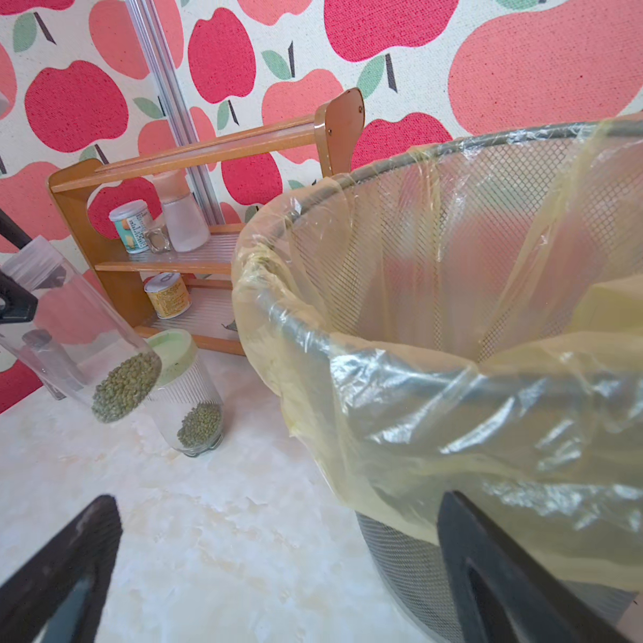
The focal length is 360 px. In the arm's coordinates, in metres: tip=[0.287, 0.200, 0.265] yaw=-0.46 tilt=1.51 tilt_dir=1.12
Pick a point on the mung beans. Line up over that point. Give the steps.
Mung beans: at (126, 386)
Where the gripper would land: below the image
Offset right in the image ~ -0.121 m
Offset up in the image ~ 0.138 m
Image right, in the arm's axes = (cos(yaw), sin(yaw)) = (cos(-0.46), sin(-0.46)) = (0.896, -0.444)
Image up, in the arm's axes = (-sin(yaw), cos(yaw)) = (0.444, 0.896)
Move = offset right * image right + offset up * image up = -0.121 * (0.896, -0.444) + 0.138 * (0.444, 0.896) = (-0.047, 0.177) m
Target = tip + move = (0.287, 0.200) + (-0.047, 0.177) = (0.240, 0.377) m
Distance to move = sqrt((-0.047)**2 + 0.177**2) = 0.183 m
Lined up before the move (within 0.02 m)? 0.183 >= 0.02, so no
